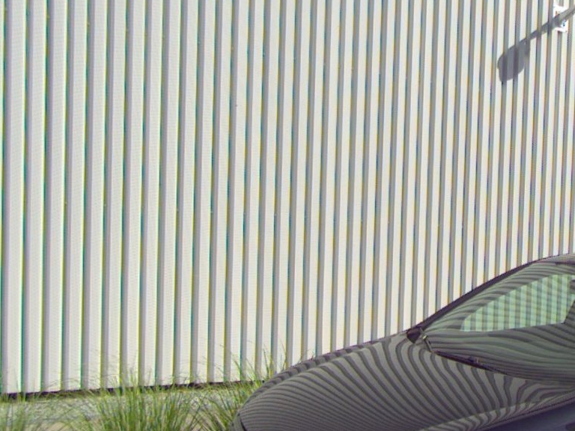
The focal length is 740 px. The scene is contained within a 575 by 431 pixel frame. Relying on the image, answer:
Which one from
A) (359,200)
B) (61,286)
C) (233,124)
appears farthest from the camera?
(359,200)

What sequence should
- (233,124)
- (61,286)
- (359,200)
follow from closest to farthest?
(61,286) → (233,124) → (359,200)

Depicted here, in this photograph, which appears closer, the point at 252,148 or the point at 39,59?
the point at 39,59

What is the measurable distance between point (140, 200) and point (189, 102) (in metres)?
0.93

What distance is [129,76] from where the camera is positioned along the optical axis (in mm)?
6413

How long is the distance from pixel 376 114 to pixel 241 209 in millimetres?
1673

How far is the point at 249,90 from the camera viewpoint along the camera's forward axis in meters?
6.86

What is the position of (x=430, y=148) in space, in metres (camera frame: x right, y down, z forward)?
(1.48, -0.66, 7.51)

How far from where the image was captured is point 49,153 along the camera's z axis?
20.4 ft

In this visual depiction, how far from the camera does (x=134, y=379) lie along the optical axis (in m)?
6.30

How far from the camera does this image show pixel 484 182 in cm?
775

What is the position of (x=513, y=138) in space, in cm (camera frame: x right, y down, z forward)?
(247, -81, 787)

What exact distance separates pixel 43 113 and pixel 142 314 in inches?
67.9

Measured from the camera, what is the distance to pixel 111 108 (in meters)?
6.39

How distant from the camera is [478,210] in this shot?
770cm

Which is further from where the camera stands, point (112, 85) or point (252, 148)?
point (252, 148)

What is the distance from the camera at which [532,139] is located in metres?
7.96

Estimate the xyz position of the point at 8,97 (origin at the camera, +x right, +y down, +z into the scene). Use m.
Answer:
(-2.10, -0.85, 6.10)

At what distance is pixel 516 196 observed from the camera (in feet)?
25.9

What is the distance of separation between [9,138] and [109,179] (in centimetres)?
78

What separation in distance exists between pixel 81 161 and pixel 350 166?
242 centimetres

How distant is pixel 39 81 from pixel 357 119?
2786 millimetres

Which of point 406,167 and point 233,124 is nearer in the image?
point 233,124
